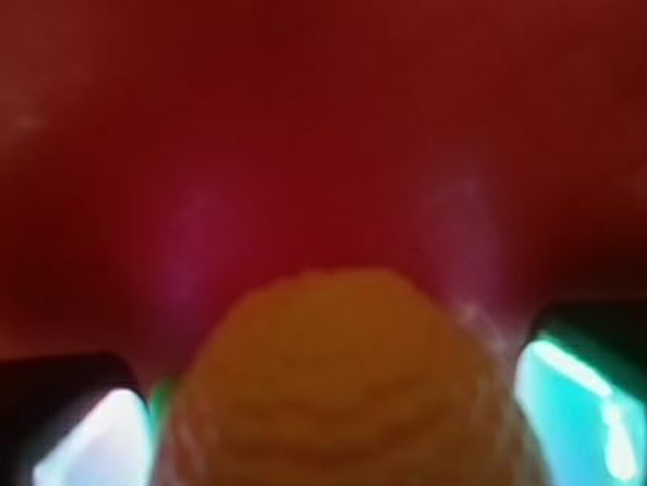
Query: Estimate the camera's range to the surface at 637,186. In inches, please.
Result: 2.8 inches
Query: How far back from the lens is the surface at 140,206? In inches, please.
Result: 2.8 inches
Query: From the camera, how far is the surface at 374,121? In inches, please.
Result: 2.5 inches
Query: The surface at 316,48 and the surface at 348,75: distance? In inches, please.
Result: 0.2 inches
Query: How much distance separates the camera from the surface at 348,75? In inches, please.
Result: 2.4 inches
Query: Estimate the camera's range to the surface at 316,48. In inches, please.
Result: 2.3 inches
